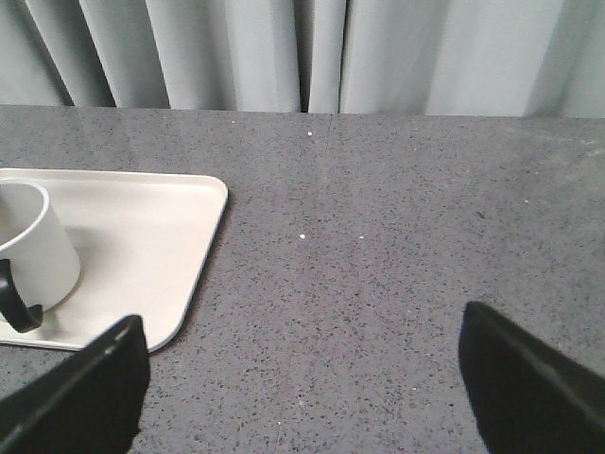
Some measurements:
Query: Give me the range from the camera to the point at [371, 325]. In centimetres, please.
Result: 38.0 cm.
Query: Tell me the distance between the point at [223, 383] and the point at [275, 284]. In centimetres, please.
Result: 9.9 cm.
Query: How far off is the point at [314, 17] from whoever took this picture (centimetres)?
Result: 55.4 cm.
Query: How far is the point at [268, 409] from me, looking through this camera (centimetres)?
Result: 33.5 cm.
Query: is the point at [516, 73] further away than 80 cm from cam
Result: No.
Query: What distance is the point at [223, 383] from the camera at (centimetres)?
Result: 35.1 cm.
